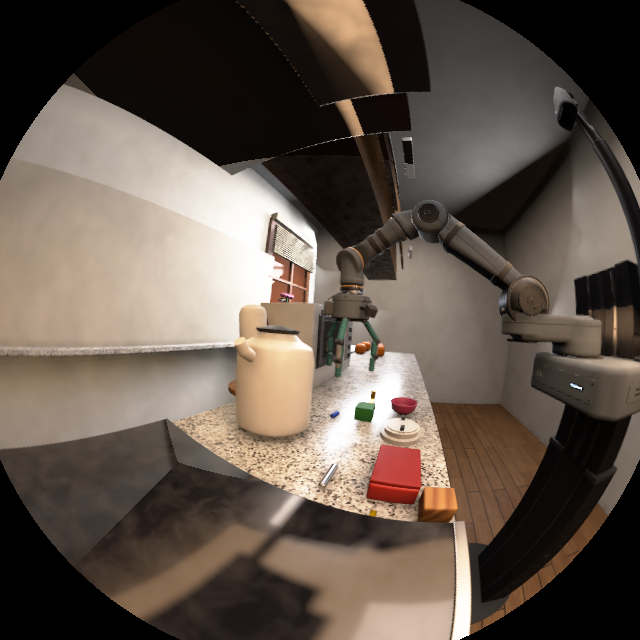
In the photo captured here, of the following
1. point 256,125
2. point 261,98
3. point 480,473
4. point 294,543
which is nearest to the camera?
point 294,543

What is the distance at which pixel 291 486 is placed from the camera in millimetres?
262

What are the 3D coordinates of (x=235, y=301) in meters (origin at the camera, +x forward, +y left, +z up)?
(1.955, 0.833, 0.182)

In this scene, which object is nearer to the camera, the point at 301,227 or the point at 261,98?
the point at 261,98

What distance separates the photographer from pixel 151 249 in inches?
42.84

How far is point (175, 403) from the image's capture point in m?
1.37

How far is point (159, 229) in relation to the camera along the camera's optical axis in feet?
3.66

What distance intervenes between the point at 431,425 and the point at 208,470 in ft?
1.78

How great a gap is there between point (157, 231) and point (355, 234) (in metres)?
1.37

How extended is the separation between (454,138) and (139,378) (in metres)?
3.33

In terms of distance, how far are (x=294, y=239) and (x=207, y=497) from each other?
293.4 centimetres

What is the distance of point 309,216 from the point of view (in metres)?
3.25

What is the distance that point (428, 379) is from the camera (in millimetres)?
2939

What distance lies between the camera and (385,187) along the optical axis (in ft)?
3.48

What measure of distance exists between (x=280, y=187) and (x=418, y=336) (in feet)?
9.77

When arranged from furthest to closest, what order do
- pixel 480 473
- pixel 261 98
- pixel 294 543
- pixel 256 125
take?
pixel 480 473, pixel 256 125, pixel 261 98, pixel 294 543

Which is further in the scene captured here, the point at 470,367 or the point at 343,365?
the point at 470,367

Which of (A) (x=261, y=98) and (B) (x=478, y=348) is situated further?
(B) (x=478, y=348)

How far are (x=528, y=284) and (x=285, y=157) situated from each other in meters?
0.66

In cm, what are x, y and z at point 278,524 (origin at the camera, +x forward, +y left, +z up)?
(15.4, 4.7, -23.0)

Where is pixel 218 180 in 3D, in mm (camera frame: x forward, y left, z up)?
(1587, 1001, 1376)

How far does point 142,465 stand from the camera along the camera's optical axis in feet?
0.58

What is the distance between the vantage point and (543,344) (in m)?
1.46
